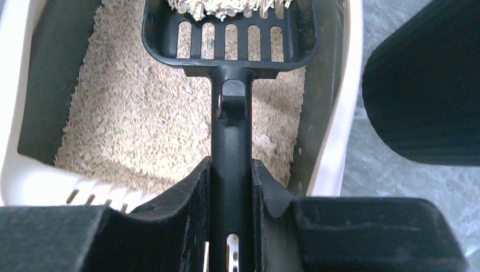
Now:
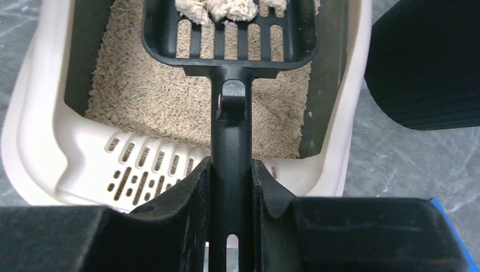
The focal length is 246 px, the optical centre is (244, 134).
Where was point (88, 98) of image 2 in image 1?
[61, 135]
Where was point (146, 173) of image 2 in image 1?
hidden
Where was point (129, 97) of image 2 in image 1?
[104, 134]
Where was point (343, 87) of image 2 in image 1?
[328, 133]
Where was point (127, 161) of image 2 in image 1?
hidden
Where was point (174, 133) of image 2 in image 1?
[151, 172]
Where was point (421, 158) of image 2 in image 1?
[428, 195]
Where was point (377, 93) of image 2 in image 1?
[378, 124]
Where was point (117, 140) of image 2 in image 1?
[76, 192]
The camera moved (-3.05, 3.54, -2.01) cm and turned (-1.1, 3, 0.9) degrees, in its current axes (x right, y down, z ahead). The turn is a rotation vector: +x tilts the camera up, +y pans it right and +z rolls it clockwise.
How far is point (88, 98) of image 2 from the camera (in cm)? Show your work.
Same point in image 1: (61, 135)
Lens distortion: small
Corrected for the turn = (61, 135) rotated by (1.1, -3, -0.9) degrees = (40, 133)
Parallax in x = 40 − 88 = -48 px
Pixels from centre = 40 − 244 = -204 px
Depth = (focal length × move right − pixels from centre × move ahead) / parallax = (246 × (-3.05) − (-204) × (-2.01)) / (-48) = (-750.3 − 410.04) / (-48) = -1160.34 / (-48) = 24.2 cm
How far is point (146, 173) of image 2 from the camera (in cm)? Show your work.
Same point in image 1: hidden, so can't triangulate
Depth by eye ≈ 18.8 cm
